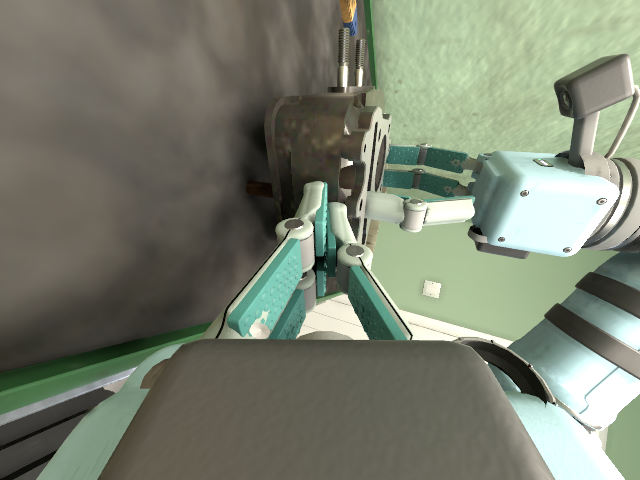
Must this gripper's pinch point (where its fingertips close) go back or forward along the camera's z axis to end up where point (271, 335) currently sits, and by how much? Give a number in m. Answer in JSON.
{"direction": "back", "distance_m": 0.052}

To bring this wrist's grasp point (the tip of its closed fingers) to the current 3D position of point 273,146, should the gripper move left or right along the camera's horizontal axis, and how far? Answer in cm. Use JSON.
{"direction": "left", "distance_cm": 3.1}

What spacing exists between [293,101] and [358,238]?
100mm

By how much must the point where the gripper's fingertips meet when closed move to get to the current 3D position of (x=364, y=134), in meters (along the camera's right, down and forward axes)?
(0.020, -0.049, -0.011)

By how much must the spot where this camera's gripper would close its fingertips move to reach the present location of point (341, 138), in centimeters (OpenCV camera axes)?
(0.8, -4.7, -1.0)

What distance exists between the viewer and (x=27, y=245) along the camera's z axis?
0.08m

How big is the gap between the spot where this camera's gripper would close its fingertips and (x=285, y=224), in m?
0.05

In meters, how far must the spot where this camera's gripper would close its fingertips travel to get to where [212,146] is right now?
0.08

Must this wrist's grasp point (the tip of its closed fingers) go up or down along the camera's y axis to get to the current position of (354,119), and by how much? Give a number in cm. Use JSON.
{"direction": "up", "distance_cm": 6.1}

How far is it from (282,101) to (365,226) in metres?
0.11

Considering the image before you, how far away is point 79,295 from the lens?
9.3cm

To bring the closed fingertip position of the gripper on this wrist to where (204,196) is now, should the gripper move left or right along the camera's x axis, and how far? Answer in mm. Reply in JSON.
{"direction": "left", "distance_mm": 74}

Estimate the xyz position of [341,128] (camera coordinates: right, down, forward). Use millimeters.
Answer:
(11, -59, 121)

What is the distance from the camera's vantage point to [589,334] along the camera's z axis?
158 millimetres

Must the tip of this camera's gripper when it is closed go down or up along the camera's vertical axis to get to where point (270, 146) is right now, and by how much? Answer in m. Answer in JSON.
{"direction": "up", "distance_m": 0.049}

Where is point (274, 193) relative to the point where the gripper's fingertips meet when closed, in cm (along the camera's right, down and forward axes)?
(-3.4, -2.4, 2.1)

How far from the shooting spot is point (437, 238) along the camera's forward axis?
4.217 ft

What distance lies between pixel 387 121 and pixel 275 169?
105mm

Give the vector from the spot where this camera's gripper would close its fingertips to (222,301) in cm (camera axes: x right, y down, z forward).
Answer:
(-7.7, 5.4, 4.2)

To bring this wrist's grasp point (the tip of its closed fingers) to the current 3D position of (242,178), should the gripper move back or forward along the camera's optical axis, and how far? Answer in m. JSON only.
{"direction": "forward", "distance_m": 0.036}
